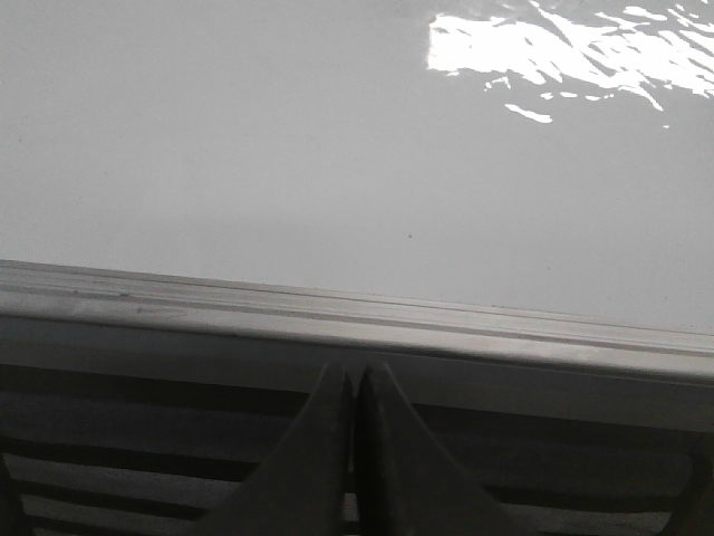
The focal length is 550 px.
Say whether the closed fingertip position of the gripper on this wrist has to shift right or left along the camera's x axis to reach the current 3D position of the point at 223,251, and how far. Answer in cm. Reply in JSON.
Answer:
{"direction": "left", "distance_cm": 5.0}

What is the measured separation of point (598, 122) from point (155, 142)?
0.172m

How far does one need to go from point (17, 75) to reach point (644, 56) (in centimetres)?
24.8

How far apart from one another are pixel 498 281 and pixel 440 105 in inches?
2.84

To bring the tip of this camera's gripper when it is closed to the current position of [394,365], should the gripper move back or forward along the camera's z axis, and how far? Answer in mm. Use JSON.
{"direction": "forward", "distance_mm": 79}

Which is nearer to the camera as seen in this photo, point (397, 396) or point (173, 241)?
point (397, 396)

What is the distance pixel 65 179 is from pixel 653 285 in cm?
22.6

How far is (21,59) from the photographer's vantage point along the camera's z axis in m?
0.218

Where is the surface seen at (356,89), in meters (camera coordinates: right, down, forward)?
(0.000, -0.061, 0.217)

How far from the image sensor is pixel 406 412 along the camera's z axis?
9.1cm

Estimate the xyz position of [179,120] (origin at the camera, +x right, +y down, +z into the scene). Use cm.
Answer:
(-7.0, -4.9, 21.5)

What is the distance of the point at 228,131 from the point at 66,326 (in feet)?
0.299

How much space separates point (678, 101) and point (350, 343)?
16.0cm

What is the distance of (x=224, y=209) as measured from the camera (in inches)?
8.30

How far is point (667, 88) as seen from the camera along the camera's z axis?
0.220 m

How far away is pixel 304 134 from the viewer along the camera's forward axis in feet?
0.704

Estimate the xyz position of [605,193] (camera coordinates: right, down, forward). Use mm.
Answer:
(95, -20, 212)

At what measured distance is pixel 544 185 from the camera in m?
0.213

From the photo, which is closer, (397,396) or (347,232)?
(397,396)

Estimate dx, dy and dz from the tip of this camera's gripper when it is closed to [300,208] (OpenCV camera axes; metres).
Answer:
(-0.022, -0.047, 0.095)

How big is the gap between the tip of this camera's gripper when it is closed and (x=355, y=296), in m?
0.092

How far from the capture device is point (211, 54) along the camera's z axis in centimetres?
21.8

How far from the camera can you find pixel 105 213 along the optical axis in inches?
8.27

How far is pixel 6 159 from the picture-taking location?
0.697 feet

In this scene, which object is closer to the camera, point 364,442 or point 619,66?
point 364,442
